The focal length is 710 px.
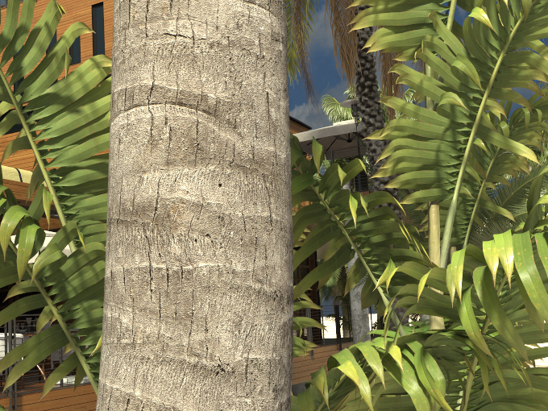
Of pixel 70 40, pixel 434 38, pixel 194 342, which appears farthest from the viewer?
pixel 434 38

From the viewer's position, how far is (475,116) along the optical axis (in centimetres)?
332

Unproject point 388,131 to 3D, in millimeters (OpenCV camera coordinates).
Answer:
(504, -323, 3134)

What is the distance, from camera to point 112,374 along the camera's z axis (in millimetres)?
1394

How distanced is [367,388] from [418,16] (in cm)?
192

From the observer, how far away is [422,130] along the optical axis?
127 inches

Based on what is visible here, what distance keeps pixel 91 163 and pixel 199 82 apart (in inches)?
65.0

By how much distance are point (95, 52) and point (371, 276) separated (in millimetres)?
28353

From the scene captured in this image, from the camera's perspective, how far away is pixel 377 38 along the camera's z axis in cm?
344

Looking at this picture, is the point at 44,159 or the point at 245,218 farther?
the point at 44,159

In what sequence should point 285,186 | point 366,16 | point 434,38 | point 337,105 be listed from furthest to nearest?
point 337,105, point 366,16, point 434,38, point 285,186

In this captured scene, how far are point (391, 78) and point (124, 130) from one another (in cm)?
1003

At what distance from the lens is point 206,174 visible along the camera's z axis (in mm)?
1388

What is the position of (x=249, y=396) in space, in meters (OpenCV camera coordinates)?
(-0.05, 0.37, 1.36)

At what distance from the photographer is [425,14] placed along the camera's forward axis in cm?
337

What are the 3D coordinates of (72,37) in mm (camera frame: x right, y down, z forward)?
(-781, -652, 2826)

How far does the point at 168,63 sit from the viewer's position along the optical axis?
144 centimetres

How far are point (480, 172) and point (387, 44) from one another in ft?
2.73

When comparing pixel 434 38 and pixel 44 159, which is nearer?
pixel 44 159

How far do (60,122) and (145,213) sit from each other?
5.38 feet

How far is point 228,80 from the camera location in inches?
56.8

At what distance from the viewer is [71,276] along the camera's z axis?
2755 mm

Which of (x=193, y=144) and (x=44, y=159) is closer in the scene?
(x=193, y=144)
